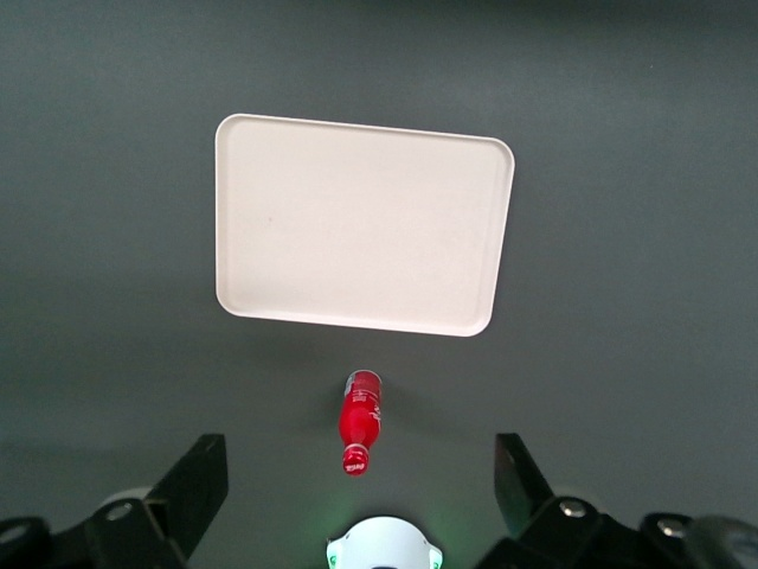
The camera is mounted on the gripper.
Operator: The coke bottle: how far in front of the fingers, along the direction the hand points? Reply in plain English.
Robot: Roughly 14.9 inches.
